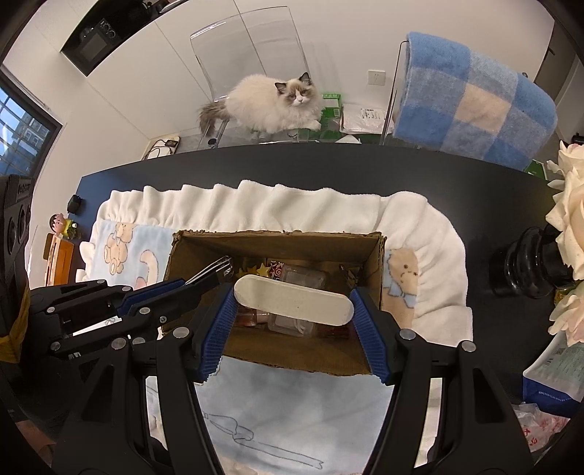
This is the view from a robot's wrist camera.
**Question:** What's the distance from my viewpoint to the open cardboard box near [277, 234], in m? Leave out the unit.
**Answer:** 0.180

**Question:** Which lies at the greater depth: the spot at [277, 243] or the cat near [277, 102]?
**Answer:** cat near [277, 102]

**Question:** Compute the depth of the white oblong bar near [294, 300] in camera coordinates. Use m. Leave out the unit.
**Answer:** 0.113

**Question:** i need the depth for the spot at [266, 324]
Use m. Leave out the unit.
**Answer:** 0.278

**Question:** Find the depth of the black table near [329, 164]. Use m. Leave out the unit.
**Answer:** 0.348

